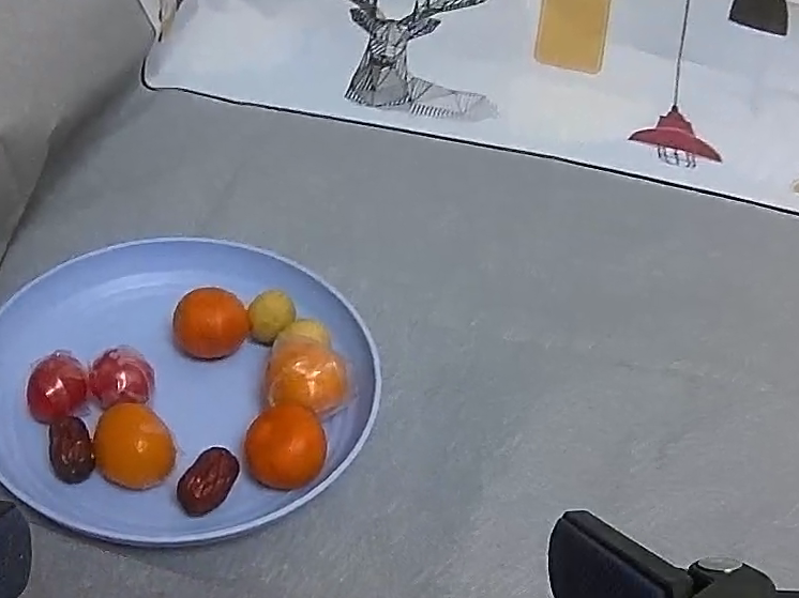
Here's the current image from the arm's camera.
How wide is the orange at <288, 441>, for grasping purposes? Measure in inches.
1.4 inches
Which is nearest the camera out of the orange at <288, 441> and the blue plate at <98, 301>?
The orange
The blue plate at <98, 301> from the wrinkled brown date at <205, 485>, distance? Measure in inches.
5.7 inches
